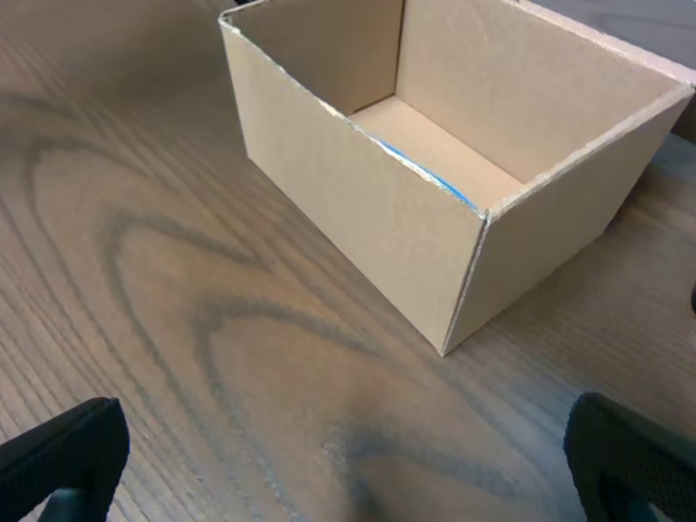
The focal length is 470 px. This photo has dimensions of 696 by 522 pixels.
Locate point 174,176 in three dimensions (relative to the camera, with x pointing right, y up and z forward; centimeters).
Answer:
(-11.7, 5.7, 31.4)

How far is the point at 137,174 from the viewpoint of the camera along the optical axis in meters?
0.32

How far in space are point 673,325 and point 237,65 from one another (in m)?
0.27

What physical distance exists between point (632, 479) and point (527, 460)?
0.14 meters

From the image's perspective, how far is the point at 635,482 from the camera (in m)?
0.07

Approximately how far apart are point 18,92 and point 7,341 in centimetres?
24.9

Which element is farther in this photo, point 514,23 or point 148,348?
point 514,23

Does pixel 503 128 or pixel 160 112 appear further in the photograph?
pixel 160 112

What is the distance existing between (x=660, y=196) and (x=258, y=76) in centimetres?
26.0

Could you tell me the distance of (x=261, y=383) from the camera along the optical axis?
224mm

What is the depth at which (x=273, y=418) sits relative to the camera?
8.40 inches

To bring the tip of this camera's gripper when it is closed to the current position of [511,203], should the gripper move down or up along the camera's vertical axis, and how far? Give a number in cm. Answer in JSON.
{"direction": "up", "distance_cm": 5.4}

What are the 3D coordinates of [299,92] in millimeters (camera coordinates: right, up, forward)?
(-22, 77, 213)

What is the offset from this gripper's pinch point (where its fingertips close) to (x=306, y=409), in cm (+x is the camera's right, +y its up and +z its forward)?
(-1.7, -3.4, 12.1)

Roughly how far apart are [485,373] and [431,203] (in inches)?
3.80

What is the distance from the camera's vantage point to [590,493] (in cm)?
8.6

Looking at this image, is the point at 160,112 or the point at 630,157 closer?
the point at 630,157

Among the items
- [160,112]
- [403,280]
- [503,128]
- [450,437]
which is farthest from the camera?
[160,112]

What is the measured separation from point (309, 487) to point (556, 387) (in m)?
0.12

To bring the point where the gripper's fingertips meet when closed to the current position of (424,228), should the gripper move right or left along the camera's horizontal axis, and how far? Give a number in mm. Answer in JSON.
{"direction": "right", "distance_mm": 32}

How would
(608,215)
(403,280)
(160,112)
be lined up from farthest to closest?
1. (160,112)
2. (608,215)
3. (403,280)

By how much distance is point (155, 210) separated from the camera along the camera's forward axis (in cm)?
29.4

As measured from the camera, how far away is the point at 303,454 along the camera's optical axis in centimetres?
20.4

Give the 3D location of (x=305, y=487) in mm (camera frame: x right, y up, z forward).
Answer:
(-18, -95, 195)

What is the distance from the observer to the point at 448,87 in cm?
32.3

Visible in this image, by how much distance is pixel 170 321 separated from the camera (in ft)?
0.80

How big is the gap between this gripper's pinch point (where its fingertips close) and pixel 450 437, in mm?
130
